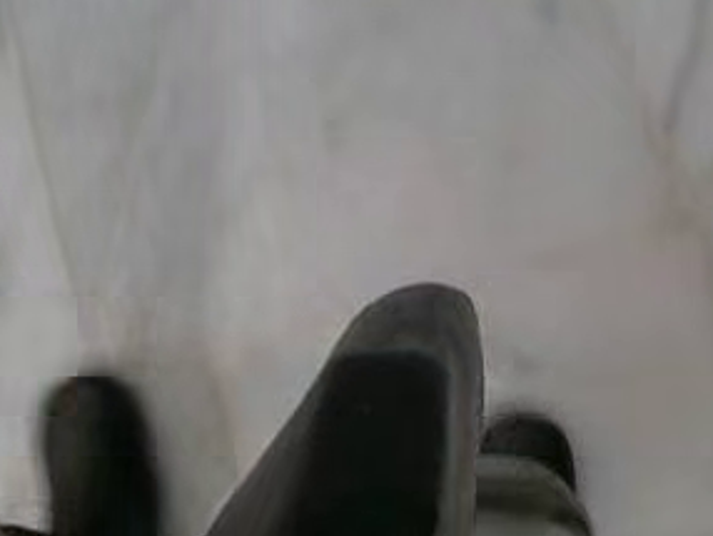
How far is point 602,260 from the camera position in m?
0.63

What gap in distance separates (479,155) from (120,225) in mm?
244

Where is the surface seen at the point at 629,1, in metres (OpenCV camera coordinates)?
(0.177, -0.175, 0.637)

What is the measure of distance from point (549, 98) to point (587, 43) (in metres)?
0.04

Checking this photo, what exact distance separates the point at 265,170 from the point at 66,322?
16.9cm

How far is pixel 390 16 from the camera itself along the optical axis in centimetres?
66.8

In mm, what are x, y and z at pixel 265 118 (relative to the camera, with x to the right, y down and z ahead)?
(-60, -100, 679)

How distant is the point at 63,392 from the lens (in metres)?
0.75

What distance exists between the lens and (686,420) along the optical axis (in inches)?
23.96

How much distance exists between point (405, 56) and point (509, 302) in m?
0.18

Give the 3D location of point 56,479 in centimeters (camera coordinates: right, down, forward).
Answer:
(-19.1, 13.5, 67.5)

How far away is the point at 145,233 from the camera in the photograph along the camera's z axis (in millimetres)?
690

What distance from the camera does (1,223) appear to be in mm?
714

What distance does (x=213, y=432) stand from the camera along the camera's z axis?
755 mm

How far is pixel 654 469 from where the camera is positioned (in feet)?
1.99

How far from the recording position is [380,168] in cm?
66.3
